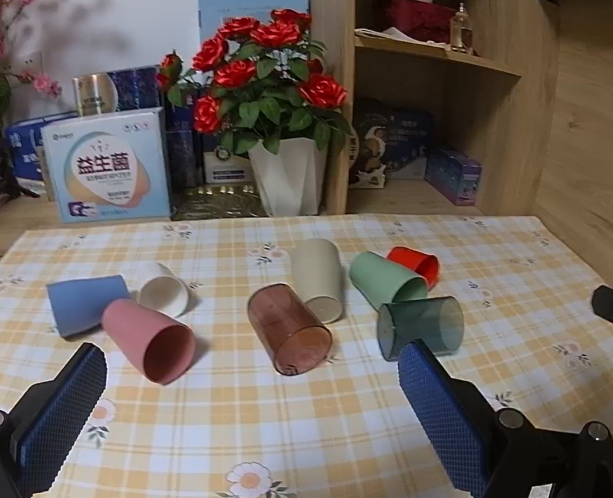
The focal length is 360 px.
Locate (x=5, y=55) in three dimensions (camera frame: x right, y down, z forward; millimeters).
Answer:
(-890, -600, 699)

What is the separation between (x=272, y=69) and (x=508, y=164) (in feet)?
1.972

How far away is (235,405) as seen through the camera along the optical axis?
353 millimetres

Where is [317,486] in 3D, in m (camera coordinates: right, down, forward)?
(0.018, 0.215, 0.280)

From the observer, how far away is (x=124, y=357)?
0.388 m

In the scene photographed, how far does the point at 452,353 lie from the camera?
0.435m

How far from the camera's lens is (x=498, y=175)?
808mm

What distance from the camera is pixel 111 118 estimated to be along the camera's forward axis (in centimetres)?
64.1

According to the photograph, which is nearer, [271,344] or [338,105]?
[271,344]

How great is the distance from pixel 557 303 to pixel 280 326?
0.501 m

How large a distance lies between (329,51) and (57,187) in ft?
2.225

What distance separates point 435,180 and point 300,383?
0.814 metres

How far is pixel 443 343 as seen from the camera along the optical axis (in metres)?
0.399

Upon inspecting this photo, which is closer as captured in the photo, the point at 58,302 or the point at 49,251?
the point at 58,302

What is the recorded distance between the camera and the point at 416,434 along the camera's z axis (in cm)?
33.1

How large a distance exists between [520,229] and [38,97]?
138.0 centimetres

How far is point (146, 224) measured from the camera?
0.681 meters

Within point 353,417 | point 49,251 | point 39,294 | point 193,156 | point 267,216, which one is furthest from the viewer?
point 193,156

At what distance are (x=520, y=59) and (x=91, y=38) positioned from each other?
1.114 meters

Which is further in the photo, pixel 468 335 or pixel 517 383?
pixel 468 335

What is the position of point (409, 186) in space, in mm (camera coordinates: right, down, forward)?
(299, -177, 1010)

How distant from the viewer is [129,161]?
694mm

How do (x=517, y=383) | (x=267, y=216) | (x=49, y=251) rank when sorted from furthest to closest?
(x=267, y=216) → (x=49, y=251) → (x=517, y=383)
